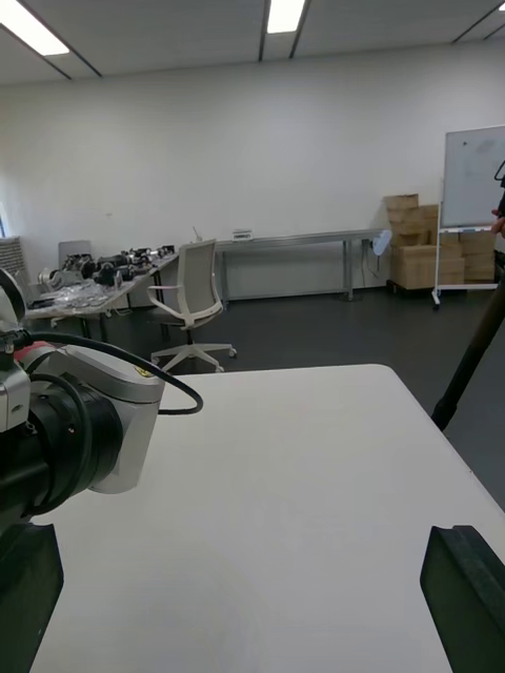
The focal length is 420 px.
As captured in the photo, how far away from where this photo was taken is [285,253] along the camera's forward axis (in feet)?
17.283

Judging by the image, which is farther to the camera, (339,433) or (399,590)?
(339,433)

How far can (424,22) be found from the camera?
4122 millimetres

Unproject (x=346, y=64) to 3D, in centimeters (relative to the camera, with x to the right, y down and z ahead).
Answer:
(113.4, -310.1, 464.3)

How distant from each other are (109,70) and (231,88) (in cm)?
140.1

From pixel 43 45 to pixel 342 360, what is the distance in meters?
4.195

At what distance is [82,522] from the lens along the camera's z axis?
61.8 centimetres

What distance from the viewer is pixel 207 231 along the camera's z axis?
5134 mm

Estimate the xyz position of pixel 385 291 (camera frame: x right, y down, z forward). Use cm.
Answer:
(185.9, -61.4, 553.0)

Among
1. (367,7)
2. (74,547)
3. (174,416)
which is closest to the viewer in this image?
(74,547)

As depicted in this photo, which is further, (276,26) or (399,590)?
(276,26)

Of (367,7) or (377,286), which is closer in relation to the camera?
(367,7)

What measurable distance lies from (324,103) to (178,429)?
194.61 inches

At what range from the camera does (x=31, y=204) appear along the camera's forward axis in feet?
16.721

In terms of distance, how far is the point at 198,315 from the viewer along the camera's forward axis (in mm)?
3015

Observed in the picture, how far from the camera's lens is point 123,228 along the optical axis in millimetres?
5151

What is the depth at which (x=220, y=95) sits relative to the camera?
4.756 meters

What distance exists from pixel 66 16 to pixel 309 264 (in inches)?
137.23

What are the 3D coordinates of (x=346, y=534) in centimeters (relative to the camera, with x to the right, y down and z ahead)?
(13.5, 26.6, 55.3)

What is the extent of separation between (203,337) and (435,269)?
2.799 m

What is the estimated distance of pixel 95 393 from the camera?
0.347m

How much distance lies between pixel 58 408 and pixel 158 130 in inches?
208.16

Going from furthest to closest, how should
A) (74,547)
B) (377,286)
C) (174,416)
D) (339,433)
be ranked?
(377,286), (174,416), (339,433), (74,547)
